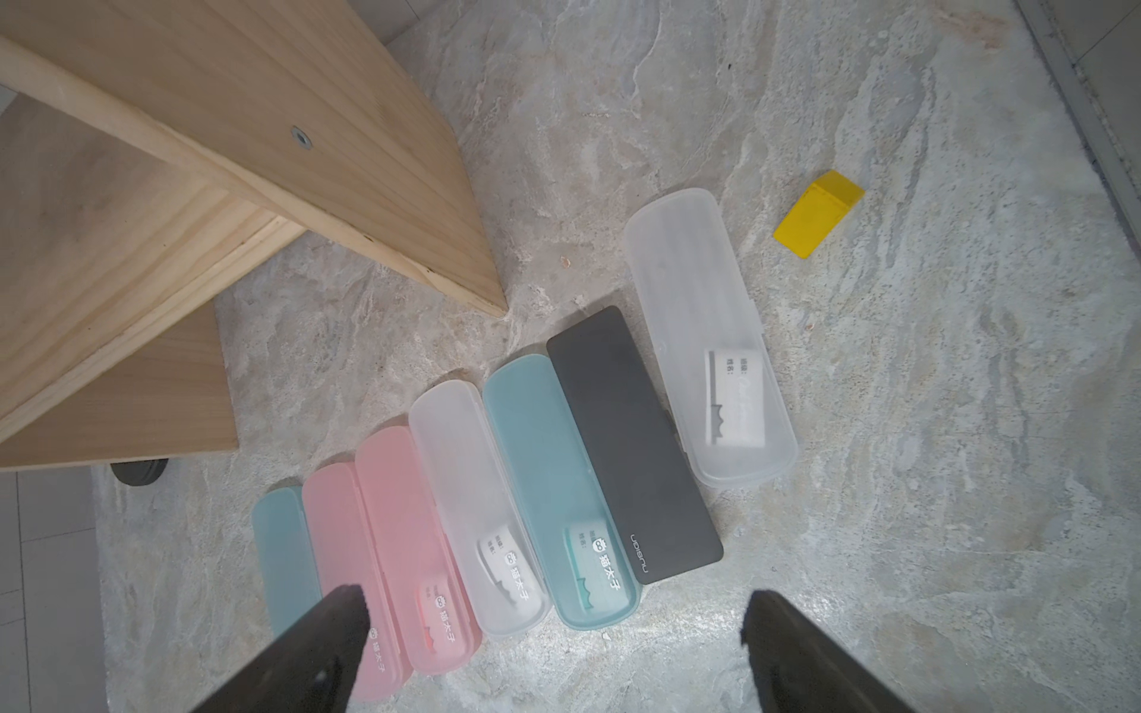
Question: Sliding the yellow block at (x=834, y=194) straight sideways out of the frame, which way is the longer trip, right or left?
Answer: left

Question: Lit by the same flash from equal distance, which of the yellow block at (x=834, y=194) or the light blue pencil case at (x=596, y=590) would block more of the light?
Answer: the light blue pencil case

Question: Taking x to grow rightward, would the offset dx = x_object - x_centre for the yellow block at (x=834, y=194) be positive or negative?
Answer: positive

Question: If someone claimed the yellow block at (x=834, y=194) is larger than the black case at (x=667, y=533), would they be in error?
Answer: yes

